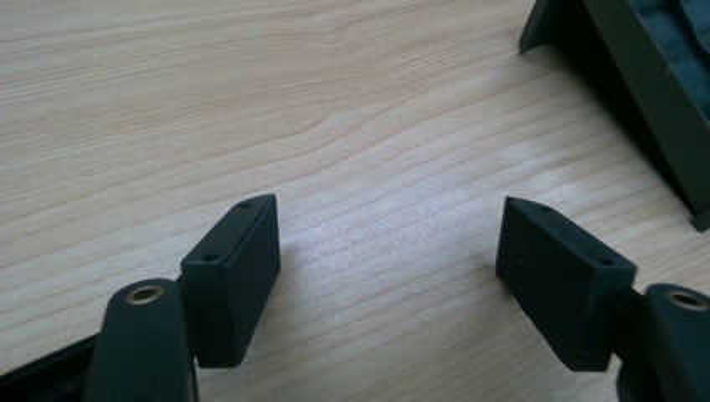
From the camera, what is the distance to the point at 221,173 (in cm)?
12.5

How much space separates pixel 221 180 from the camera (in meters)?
0.124

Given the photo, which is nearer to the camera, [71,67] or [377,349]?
[377,349]

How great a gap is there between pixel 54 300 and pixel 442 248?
115mm

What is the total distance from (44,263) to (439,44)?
0.164 m

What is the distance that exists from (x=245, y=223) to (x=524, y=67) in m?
0.134

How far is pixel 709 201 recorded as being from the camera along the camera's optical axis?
111 mm

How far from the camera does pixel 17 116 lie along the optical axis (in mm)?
136

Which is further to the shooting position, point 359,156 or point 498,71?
point 498,71

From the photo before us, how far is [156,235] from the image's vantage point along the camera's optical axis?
114 millimetres

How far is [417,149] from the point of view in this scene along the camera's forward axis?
131 mm

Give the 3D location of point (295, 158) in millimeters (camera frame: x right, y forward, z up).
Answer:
(-21, 129, 15)

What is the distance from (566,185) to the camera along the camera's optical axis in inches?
4.91

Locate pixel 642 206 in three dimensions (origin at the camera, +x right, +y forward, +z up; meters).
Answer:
(0.096, 0.120, -0.002)

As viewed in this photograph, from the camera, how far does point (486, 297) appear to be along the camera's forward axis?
0.107m

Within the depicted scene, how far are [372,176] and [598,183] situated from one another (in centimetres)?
7.8

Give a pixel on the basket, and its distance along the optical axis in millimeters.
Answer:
[653, 82], 112 millimeters

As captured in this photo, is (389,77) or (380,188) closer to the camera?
(380,188)
